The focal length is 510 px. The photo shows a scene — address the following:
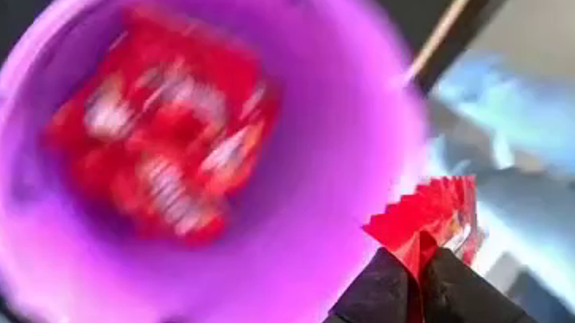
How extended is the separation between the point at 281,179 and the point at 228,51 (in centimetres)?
8.4

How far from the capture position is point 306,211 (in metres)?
0.32

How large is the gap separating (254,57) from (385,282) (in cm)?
24.2

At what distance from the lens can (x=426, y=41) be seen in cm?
38.2

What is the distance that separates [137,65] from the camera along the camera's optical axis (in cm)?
29.2

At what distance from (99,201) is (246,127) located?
0.09 m

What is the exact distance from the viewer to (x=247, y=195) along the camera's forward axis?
1.111 ft

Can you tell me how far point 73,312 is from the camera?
0.22 metres

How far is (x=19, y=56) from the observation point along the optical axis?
173mm

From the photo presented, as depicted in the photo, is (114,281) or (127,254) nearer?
(114,281)

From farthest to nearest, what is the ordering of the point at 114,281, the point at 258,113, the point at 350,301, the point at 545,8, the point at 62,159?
the point at 545,8, the point at 258,113, the point at 62,159, the point at 114,281, the point at 350,301

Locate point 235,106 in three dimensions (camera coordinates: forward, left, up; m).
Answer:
(0.307, 0.029, 0.031)

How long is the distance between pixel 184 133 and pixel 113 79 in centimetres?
4.5

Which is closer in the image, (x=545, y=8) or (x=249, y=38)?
(x=249, y=38)

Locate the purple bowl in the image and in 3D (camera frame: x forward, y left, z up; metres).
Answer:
(330, 239), at (0.297, -0.025, -0.046)

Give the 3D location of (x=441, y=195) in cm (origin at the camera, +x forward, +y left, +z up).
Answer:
(11.0, -3.4, -0.8)

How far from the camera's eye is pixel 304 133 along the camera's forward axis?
0.31m

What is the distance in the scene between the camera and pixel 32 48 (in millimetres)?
174

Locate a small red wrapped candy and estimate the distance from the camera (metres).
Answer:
(422, 220), 0.102 metres
